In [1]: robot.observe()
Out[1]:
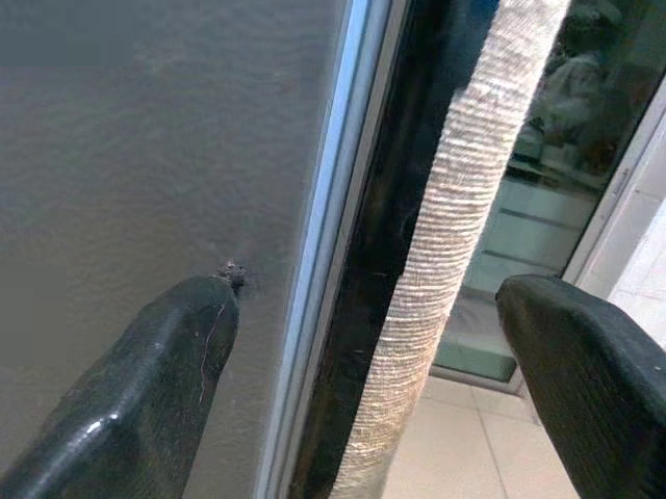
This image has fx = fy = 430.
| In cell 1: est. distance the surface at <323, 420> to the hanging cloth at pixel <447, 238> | 6.2 cm |
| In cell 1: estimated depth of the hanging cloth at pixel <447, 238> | 9.1 cm |
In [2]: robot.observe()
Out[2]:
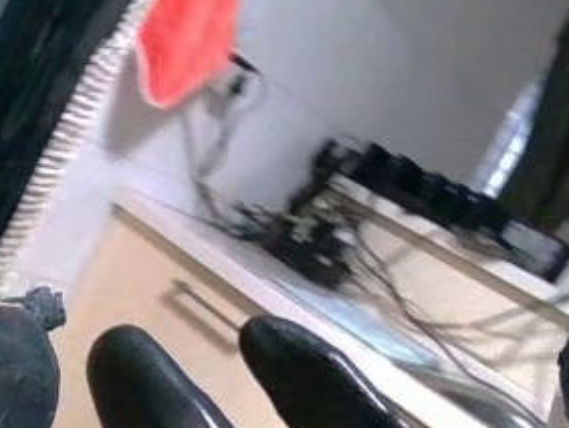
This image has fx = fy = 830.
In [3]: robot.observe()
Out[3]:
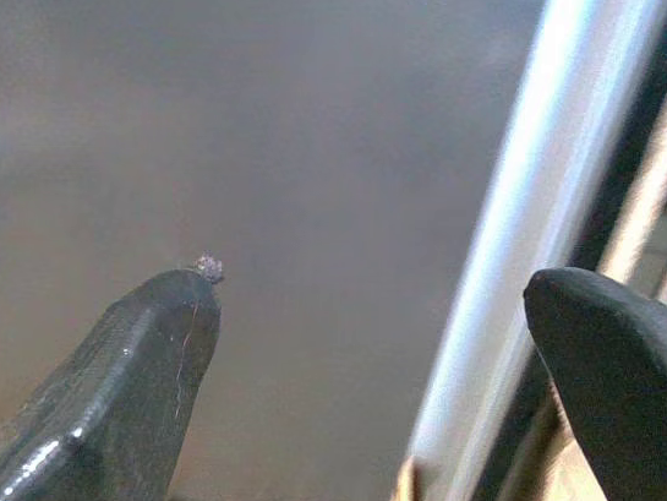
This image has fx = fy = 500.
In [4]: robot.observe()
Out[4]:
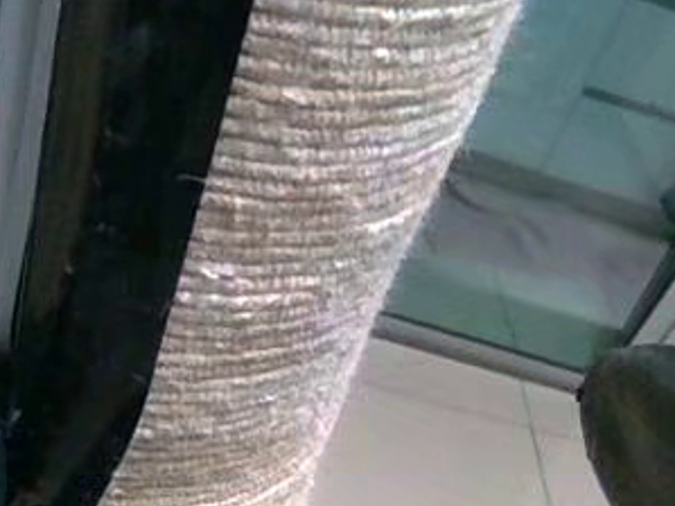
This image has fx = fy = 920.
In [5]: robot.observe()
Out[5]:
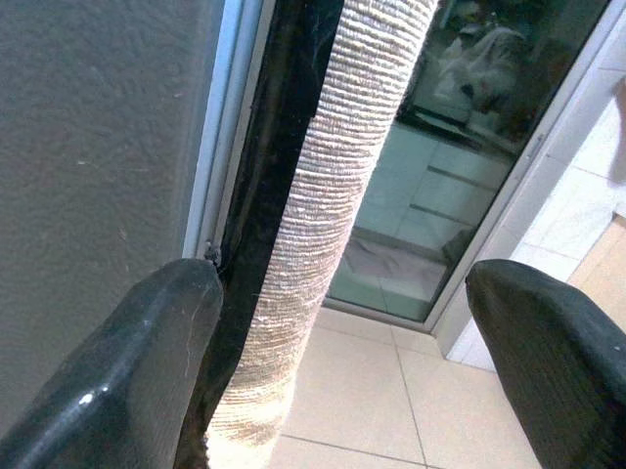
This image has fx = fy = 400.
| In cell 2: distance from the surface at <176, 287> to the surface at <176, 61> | 27.5 cm |
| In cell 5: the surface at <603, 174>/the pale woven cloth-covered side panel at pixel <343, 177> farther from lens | The surface at <603, 174> |
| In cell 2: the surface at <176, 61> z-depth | 98.9 cm |
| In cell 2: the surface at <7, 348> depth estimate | 8.1 cm |
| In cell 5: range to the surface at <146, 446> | 6.0 cm |
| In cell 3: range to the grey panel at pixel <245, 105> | 21.7 cm |
